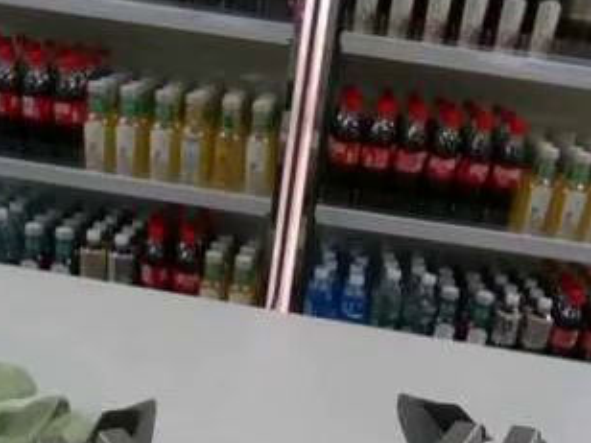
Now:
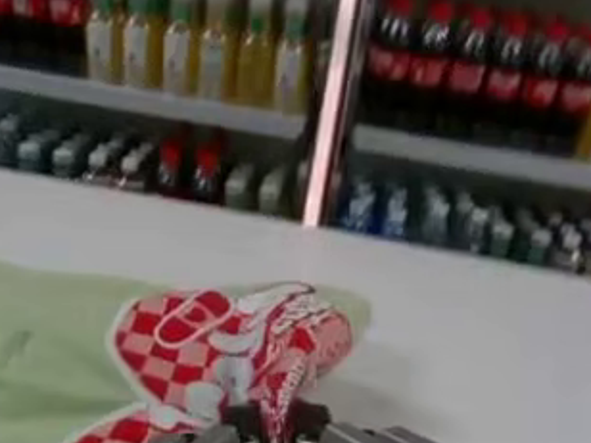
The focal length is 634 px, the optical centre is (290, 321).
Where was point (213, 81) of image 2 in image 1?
[193, 169]
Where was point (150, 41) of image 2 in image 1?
[139, 136]
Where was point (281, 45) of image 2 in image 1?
[250, 137]
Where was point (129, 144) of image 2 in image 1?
[121, 221]
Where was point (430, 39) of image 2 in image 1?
[378, 129]
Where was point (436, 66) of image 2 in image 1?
[383, 152]
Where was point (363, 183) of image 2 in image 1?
[328, 250]
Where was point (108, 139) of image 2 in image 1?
[103, 216]
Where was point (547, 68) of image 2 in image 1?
[479, 152]
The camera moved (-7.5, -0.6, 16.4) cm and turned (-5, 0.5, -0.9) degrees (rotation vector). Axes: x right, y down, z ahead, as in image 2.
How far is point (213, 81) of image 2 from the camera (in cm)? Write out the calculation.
Match in image 1: (193, 169)
Lens distortion: small
With the camera's turn undone = (193, 169) rotated by (5, -0.5, 0.9) degrees = (188, 107)
Disparity in y = 107 - 81 = 26 px
Pixels from centre = 107 - 321 = -214 px
Depth = (focal length × move down - pixels from centre × move ahead) / disparity = (634 × (-0.6) - (-214) × 16.4) / 26 = (-380.4 - (-3509.6)) / 26 = 3129.2 / 26 = 120.4 cm
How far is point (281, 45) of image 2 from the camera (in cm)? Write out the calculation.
Match in image 1: (250, 137)
Lens distortion: small
With the camera's turn undone = (250, 137) rotated by (5, -0.5, 0.9) degrees = (247, 74)
Disparity in x = 247 - 281 = -34 px
Pixels from centre = 247 - 290 = -43 px
Depth = (focal length × move right - pixels from centre × move ahead) / disparity = (634 × (-7.5) - (-43) × 16.4) / (-34) = (-4755 - (-705.2)) / (-34) = -4049.8 / (-34) = 119.1 cm
